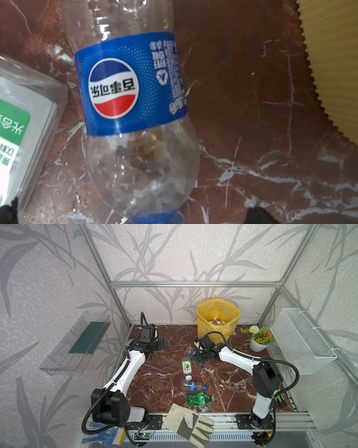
(1) What depth does the camera see the spot at (32, 121) at, in meters? Answer in JSON.
Solution: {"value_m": 0.130}
(2) In the actual world, the spot at (82, 133) is how far from the spot at (79, 125), in meters? Answer in JSON.
Solution: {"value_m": 0.006}
(3) I need the actual distance from the spot at (313, 201) to the spot at (290, 137), not the on-screen one. Answer in meters. Answer in JSON.
Solution: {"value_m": 0.041}
(4) Hey, which is nearer the camera, the spot at (313, 201) or the spot at (79, 125)? Answer in JSON.
Solution: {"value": "spot at (79, 125)"}
(5) Is the spot at (357, 56) in front of the spot at (308, 181), as seen from the camera? Answer in JSON.
Solution: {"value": true}
